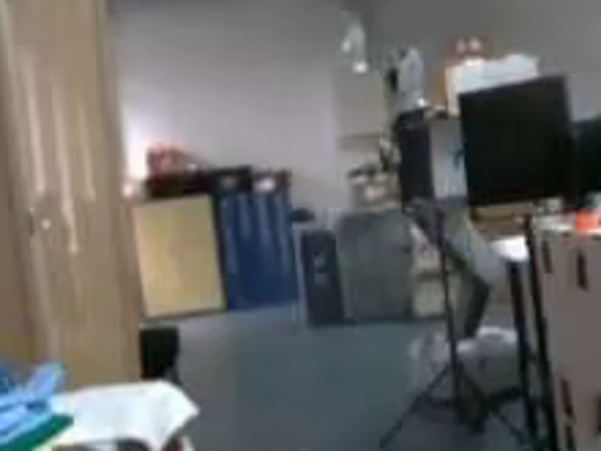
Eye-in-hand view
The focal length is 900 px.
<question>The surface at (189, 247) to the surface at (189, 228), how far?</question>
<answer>Roughly 0.4 ft.</answer>
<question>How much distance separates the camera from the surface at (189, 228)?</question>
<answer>Maybe 18.2 ft.</answer>
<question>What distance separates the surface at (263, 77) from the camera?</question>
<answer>Close to 19.2 ft.</answer>
